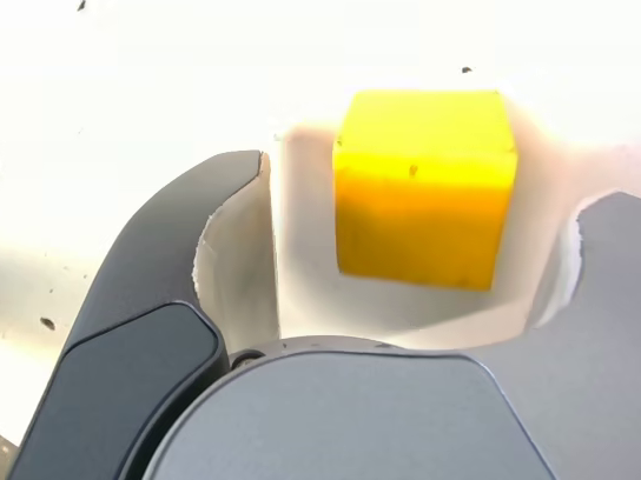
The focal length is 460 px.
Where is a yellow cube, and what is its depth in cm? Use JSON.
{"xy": [425, 191], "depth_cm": 10.2}
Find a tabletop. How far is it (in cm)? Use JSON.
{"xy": [186, 68], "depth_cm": 15.2}
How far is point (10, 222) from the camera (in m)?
0.23
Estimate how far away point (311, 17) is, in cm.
13.1
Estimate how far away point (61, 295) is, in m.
0.25
